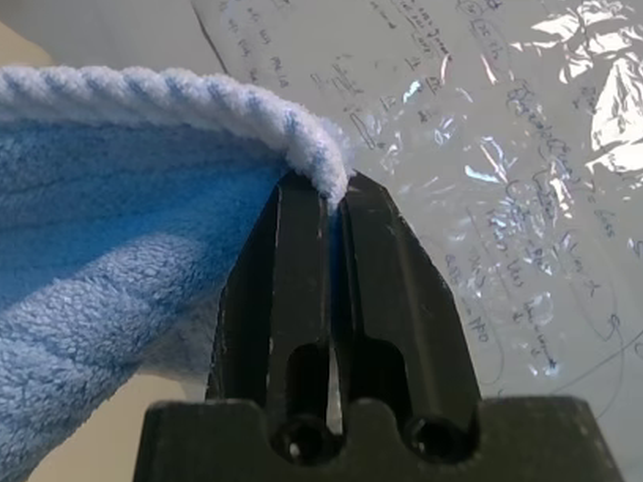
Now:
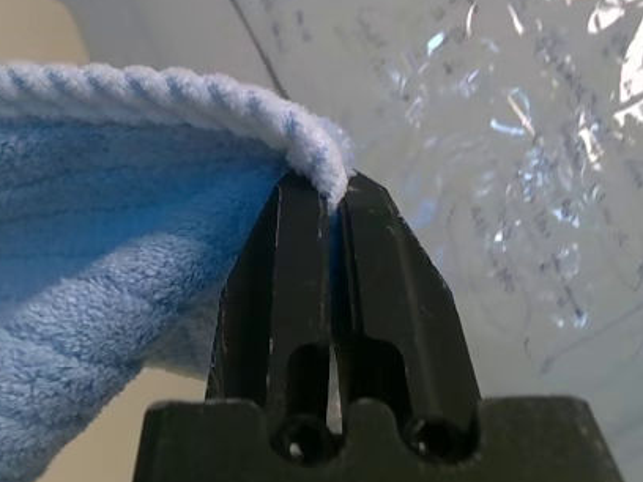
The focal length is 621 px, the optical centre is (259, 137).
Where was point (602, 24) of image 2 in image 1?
[572, 76]
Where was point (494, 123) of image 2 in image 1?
[467, 171]
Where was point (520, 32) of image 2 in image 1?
[493, 82]
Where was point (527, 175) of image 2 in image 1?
[500, 223]
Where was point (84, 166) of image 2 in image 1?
moved
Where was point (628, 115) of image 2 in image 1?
[598, 165]
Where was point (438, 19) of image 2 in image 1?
[413, 68]
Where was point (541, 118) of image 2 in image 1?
[513, 167]
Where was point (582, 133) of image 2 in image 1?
[553, 182]
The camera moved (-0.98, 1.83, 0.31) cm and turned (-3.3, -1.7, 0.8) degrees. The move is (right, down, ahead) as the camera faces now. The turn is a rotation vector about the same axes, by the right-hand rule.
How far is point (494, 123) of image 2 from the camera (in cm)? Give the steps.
Same point in image 1: (467, 171)
Lens distortion: small
Corrected for the turn = (467, 171) rotated by (3.3, 1.7, -0.8) degrees = (488, 132)
Parallax in y = 132 - 123 = 9 px, too small to triangulate
Estimated depth ≈ 124.6 cm
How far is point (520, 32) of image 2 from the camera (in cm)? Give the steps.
Same point in image 1: (493, 82)
Lens distortion: small
Corrected for the turn = (493, 82) rotated by (3.3, 1.7, -0.8) degrees = (515, 41)
Parallax in y = 41 - 32 = 9 px, too small to triangulate
Estimated depth ≈ 126.7 cm
